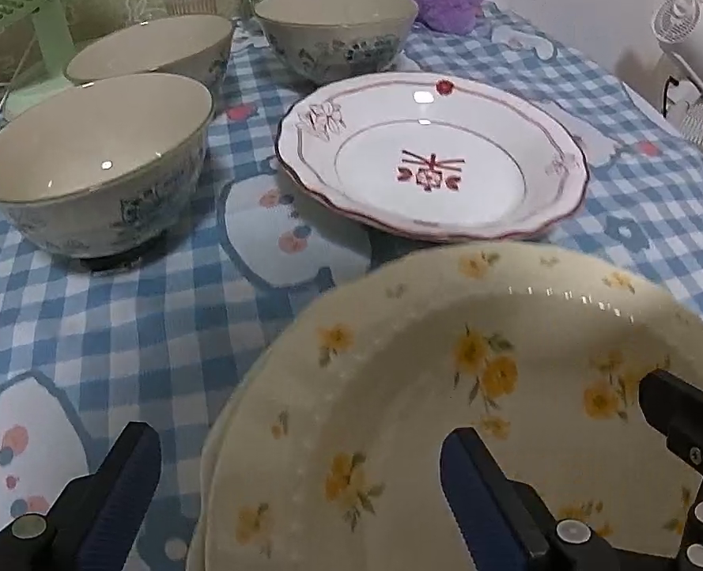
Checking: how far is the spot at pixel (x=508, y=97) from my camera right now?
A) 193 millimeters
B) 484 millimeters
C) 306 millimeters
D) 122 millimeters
C
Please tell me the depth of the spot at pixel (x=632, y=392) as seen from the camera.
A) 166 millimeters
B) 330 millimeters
A
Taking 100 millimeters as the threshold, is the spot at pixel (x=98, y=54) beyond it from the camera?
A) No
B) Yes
B
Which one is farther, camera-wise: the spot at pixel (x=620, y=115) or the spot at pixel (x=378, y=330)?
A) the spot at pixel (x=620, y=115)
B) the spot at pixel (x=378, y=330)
A
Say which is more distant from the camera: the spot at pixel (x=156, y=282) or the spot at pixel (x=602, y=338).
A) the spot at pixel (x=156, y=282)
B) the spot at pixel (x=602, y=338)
A
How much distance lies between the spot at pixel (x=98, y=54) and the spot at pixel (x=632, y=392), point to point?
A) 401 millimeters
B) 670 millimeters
A
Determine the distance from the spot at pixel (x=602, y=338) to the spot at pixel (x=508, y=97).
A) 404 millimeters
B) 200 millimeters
B
